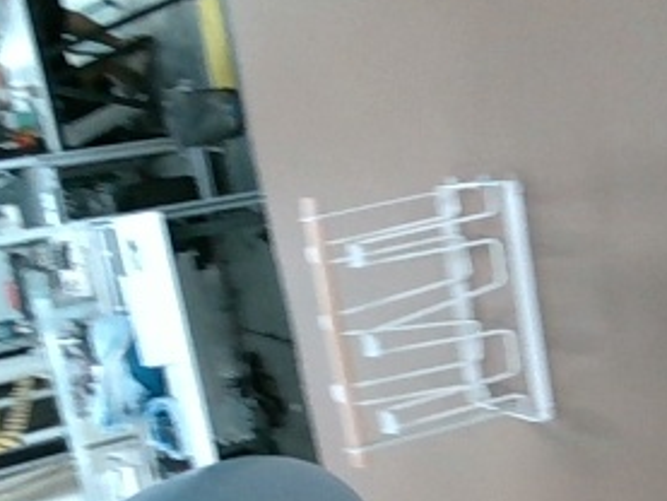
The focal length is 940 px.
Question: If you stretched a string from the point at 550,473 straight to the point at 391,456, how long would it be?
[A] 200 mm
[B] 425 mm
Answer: B

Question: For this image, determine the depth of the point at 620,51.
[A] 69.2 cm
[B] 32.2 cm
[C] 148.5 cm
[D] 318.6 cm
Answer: A

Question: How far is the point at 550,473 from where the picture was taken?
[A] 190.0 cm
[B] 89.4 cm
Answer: B

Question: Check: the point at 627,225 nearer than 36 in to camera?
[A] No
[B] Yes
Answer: B

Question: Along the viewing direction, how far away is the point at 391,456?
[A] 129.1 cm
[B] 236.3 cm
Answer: A

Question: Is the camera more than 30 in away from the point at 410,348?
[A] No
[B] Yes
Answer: B

